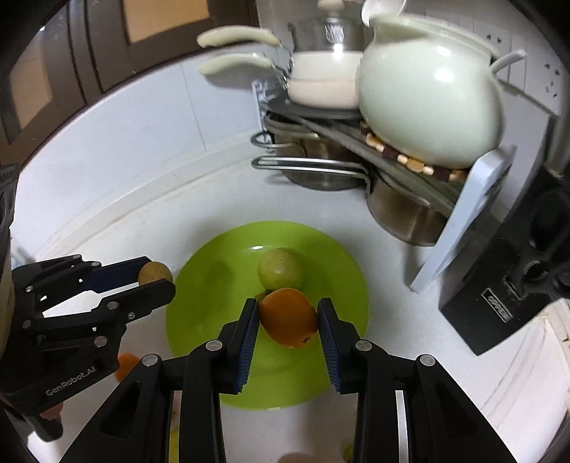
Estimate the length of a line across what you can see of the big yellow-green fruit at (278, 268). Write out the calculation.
True size ≈ 4.7 cm
Endpoints: (257, 269), (303, 268)
Apparent size = √((303 − 257)² + (269 − 268)²) = 46 px
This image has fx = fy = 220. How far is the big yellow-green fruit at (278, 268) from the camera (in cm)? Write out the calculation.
Depth = focal length × true size / apparent size = 220 × 4.7 / 46 = 22.5 cm
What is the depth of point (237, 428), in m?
0.15
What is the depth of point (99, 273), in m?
0.11
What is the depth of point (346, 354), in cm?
7.3
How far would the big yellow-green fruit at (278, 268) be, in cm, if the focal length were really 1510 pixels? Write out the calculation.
Depth = focal length × true size / apparent size = 1510 × 4.7 / 46 = 154.3 cm
